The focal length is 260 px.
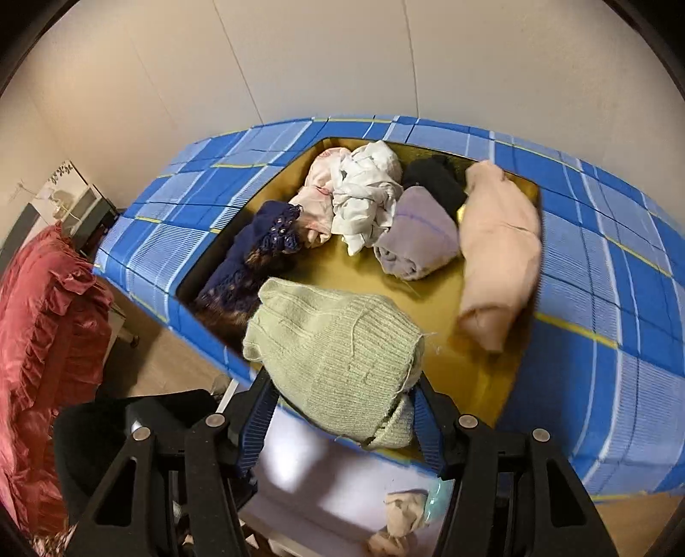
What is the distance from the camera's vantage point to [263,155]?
43.2 cm

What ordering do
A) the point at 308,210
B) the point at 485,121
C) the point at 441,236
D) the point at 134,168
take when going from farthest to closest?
1. the point at 134,168
2. the point at 485,121
3. the point at 308,210
4. the point at 441,236

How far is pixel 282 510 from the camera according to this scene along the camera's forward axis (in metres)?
0.35

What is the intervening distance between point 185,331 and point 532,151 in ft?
1.97

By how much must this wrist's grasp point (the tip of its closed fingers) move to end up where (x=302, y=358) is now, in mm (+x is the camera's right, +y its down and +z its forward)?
(-16, -13, -29)

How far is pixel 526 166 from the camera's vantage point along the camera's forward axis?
0.29m

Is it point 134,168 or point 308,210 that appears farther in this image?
point 134,168

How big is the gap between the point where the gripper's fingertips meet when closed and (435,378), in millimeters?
100

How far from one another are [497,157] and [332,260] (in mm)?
303

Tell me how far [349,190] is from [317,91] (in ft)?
1.29

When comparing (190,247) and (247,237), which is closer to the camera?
(247,237)

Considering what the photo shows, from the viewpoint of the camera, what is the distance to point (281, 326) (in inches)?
4.20

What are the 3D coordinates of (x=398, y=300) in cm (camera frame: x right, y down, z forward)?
(5.2, 0.2, 23.6)

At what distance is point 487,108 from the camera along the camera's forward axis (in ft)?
1.07

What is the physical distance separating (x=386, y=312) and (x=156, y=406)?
0.22 m

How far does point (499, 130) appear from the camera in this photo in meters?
0.35

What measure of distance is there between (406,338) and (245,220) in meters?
0.24

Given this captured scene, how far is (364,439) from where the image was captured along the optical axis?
0.313 ft

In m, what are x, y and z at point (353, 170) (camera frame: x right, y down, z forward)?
(0.012, -0.130, 0.248)

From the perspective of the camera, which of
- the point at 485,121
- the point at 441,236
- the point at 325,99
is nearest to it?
the point at 441,236

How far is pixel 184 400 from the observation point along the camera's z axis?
17.62 inches

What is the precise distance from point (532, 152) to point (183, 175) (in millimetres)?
735

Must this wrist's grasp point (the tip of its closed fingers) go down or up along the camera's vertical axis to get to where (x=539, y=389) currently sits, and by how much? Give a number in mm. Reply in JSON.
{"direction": "down", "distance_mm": 37}

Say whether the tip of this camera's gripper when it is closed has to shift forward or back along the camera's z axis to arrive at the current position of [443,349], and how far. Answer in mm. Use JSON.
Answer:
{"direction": "forward", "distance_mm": 72}

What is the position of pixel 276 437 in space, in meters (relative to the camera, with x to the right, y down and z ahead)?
(-0.121, 0.258, 0.433)

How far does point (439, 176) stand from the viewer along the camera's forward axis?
234mm

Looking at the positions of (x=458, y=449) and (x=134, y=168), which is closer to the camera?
(x=458, y=449)
